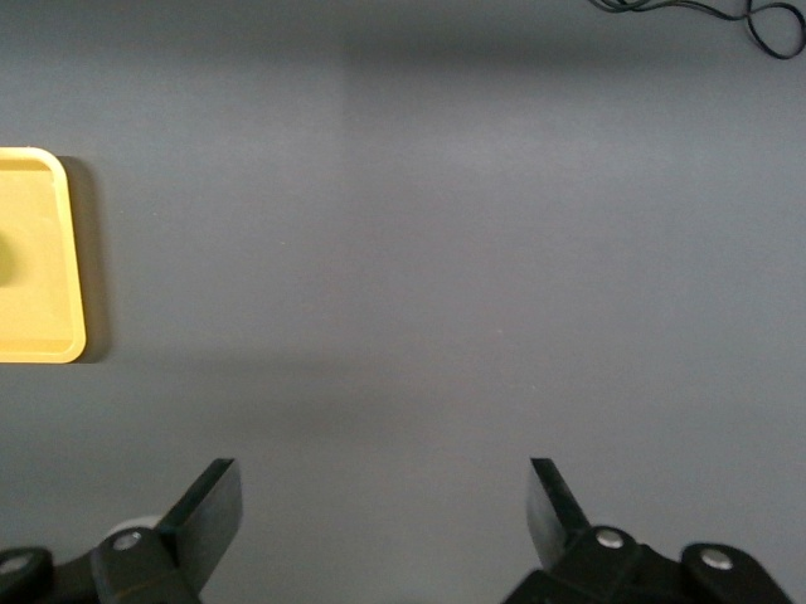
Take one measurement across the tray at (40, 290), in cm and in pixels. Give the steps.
Physical size: about 26.4 cm
Edge pixels: (42, 150), (42, 361)
Size in pixels = 361 - 150 = 211 px
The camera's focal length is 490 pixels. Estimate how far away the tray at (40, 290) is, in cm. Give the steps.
Depth = focal length * physical size / size in pixels = 490 * 26.4 / 211 = 61.3 cm
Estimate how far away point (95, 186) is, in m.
0.60
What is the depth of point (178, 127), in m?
0.59
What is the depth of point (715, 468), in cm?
64.4
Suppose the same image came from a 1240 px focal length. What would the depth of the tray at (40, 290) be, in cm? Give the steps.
Depth = focal length * physical size / size in pixels = 1240 * 26.4 / 211 = 155.1 cm
